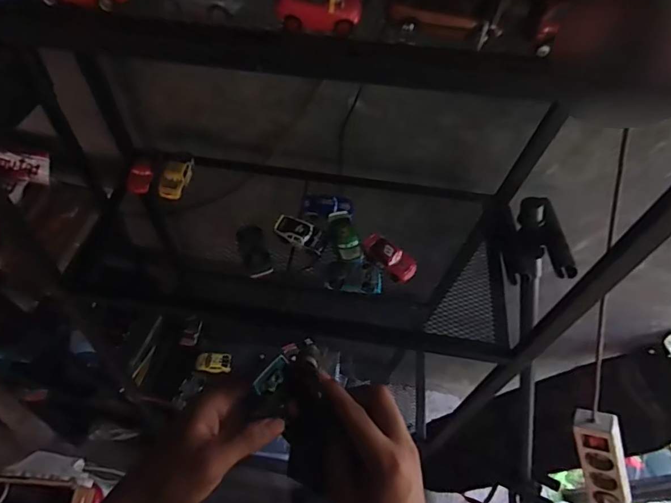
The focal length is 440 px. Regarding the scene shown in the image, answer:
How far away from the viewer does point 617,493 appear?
0.722m

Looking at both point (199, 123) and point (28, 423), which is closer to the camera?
point (199, 123)

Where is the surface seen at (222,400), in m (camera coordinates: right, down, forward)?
(-0.090, 0.117, 0.344)

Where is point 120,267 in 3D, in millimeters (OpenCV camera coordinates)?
(-412, 30, 803)

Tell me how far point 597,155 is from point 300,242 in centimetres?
40.0

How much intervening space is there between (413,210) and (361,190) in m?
0.110

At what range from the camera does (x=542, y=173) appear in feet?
2.056

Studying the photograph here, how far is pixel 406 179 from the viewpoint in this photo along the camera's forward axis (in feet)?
2.231

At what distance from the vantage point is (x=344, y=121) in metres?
0.585

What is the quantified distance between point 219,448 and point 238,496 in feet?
3.491

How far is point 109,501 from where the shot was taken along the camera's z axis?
31.5cm

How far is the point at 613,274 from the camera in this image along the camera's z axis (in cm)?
38.3

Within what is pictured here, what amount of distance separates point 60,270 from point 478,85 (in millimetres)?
627

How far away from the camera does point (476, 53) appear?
260mm

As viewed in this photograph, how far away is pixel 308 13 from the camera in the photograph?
0.245 meters

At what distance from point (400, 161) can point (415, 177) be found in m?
0.041

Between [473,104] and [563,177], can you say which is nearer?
[473,104]

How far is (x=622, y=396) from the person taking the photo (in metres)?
1.041

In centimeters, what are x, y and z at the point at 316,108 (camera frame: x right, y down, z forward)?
(-2.6, -19.0, 56.7)

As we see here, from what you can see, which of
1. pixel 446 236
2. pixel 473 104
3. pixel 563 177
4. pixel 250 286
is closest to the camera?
pixel 473 104

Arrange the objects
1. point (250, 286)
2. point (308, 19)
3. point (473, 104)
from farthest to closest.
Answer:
point (250, 286)
point (473, 104)
point (308, 19)

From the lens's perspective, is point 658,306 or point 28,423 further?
point 28,423

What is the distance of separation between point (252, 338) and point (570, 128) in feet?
2.365
